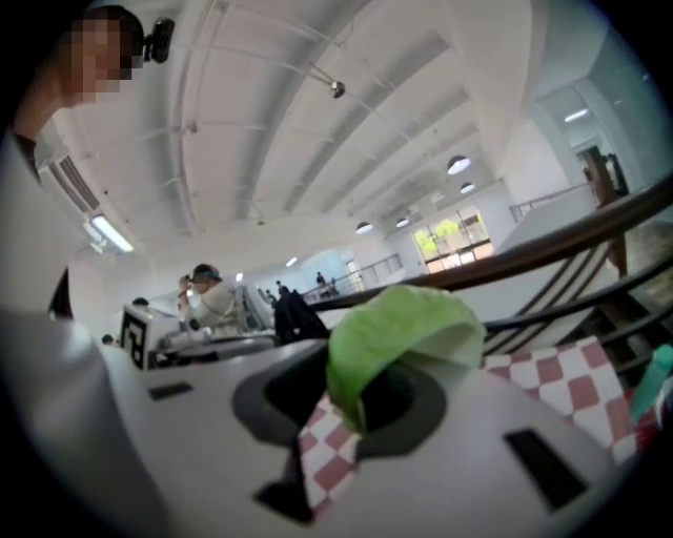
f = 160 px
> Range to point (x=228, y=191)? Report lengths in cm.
301.0 cm
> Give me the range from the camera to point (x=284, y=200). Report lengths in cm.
465.0 cm
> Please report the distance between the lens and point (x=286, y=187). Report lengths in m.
4.091 m
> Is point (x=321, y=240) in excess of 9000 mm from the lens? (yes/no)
no
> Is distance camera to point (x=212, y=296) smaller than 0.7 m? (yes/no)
no
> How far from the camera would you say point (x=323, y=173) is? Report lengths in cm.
398.9 cm
